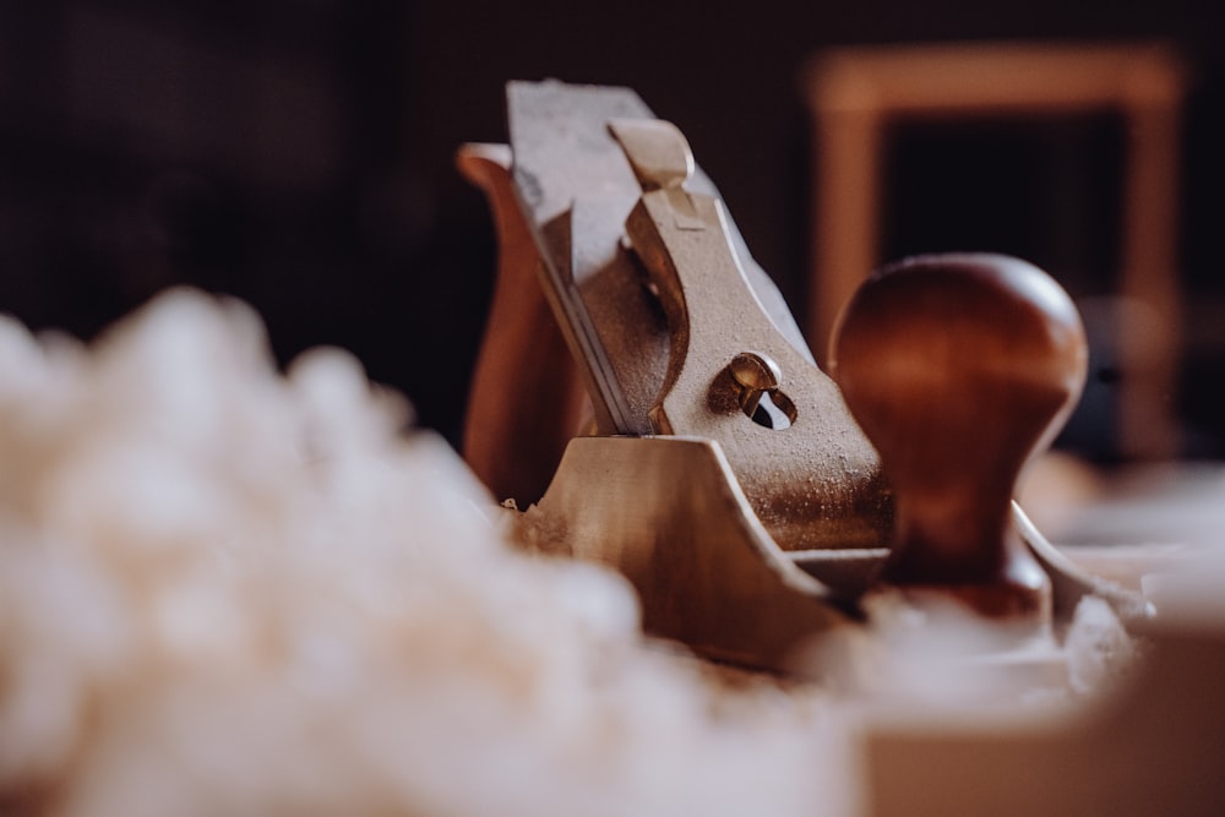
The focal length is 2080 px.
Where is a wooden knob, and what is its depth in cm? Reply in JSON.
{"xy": [962, 412], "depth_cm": 37.6}
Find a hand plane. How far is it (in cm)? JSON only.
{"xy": [749, 401], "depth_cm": 47.2}
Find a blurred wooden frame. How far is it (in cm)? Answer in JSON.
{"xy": [1002, 94], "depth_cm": 171.8}
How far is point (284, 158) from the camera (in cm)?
182.4
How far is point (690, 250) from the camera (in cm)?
49.6
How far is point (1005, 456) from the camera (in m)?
0.382
